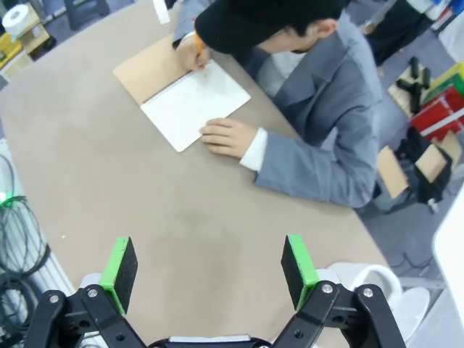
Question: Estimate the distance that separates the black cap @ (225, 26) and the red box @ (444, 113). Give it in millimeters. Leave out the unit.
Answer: 1848

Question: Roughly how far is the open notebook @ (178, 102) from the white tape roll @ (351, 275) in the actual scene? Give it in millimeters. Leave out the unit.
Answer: 497

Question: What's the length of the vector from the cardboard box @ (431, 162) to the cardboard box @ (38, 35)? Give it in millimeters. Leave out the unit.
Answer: 2669

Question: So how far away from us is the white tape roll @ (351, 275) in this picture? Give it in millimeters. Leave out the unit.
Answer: 416

